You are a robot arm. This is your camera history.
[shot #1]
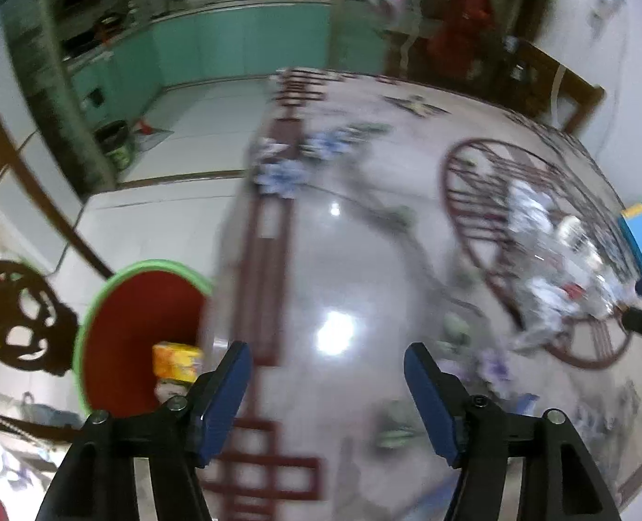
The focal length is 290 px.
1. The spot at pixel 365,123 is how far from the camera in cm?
40.7
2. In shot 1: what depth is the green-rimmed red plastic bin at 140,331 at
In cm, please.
38.9
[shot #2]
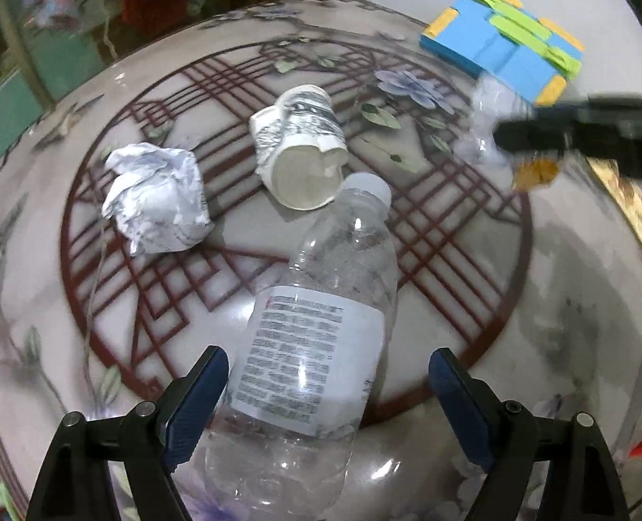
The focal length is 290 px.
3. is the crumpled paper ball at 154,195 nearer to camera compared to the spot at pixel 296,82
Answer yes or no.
Yes
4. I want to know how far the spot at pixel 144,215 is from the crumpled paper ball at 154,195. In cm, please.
1.2
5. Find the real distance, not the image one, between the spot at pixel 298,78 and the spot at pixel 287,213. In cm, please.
17.7
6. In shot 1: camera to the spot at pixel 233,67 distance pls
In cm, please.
201.8
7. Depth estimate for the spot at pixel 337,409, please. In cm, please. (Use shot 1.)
19.5
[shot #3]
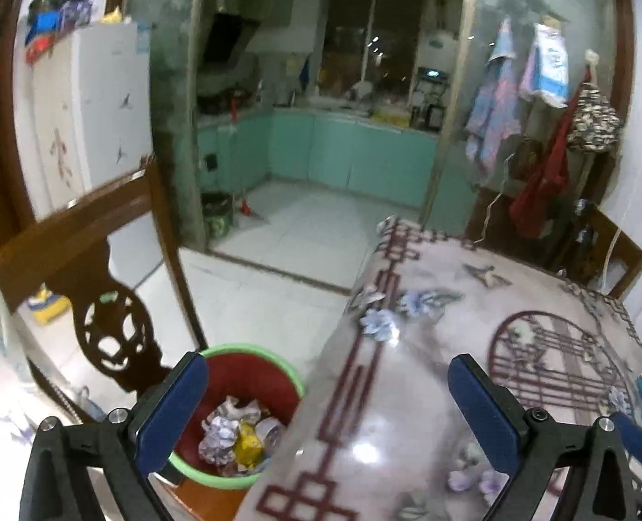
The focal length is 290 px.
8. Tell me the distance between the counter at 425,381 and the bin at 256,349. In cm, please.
27.3
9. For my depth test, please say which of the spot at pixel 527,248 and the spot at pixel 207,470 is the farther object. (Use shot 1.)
spot at pixel 527,248
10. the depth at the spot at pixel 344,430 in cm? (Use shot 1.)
18.7
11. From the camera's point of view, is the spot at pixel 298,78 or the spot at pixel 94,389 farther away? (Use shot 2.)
spot at pixel 298,78
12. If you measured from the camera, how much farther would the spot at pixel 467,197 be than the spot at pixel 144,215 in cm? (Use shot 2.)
7.0
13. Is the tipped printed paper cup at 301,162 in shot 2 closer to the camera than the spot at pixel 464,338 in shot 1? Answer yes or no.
Yes
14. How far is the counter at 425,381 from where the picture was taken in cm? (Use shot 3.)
35.8
